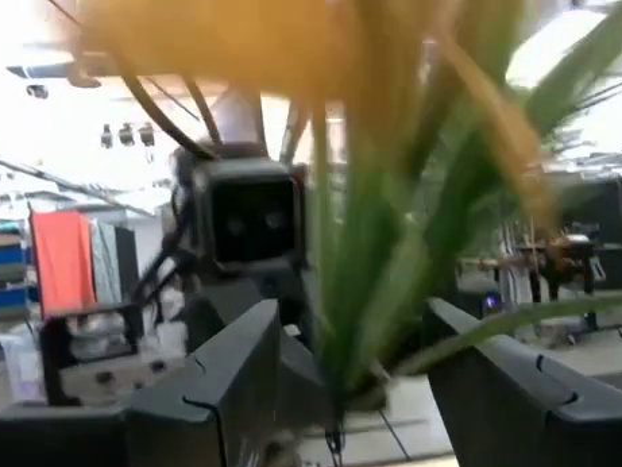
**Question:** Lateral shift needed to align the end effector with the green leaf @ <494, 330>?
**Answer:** Roughly 1.0in right.

